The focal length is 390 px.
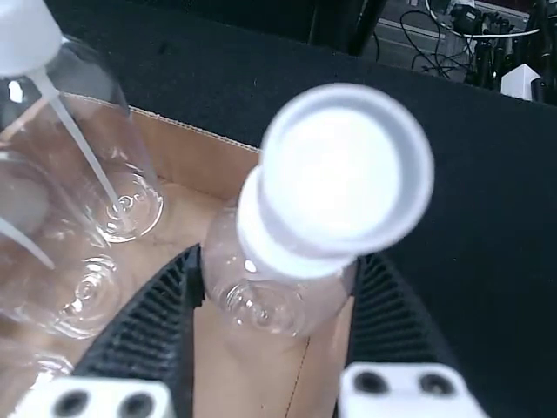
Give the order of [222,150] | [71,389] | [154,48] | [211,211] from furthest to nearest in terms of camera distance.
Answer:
[154,48], [211,211], [222,150], [71,389]

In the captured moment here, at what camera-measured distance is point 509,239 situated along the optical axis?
0.649 ft

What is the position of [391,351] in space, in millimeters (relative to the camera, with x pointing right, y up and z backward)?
(26, -32, -87)

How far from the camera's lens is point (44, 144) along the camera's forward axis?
16.5 cm

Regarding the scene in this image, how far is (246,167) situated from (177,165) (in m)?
0.04

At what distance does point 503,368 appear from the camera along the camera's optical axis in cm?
17.1

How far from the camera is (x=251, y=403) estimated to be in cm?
15.9

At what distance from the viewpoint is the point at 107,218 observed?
0.19 meters

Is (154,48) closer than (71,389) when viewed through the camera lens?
No

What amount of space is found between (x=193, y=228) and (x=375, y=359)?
125 mm

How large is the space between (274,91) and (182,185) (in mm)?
82

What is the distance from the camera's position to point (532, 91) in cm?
99.6

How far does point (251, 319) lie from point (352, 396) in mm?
49

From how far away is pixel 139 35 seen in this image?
0.822 feet

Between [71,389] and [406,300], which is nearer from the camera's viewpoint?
[71,389]

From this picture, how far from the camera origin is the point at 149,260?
0.18 m

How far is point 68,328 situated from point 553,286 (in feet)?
0.73

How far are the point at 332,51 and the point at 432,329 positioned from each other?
0.20 m

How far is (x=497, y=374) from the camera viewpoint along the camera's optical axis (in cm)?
16.9

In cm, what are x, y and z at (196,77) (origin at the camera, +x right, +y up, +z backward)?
(-4.7, 7.7, -23.8)

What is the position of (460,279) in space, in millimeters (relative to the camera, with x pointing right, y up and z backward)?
(89, -35, -188)

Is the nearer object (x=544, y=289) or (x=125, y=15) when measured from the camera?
(x=544, y=289)

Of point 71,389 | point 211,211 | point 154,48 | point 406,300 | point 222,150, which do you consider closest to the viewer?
point 71,389
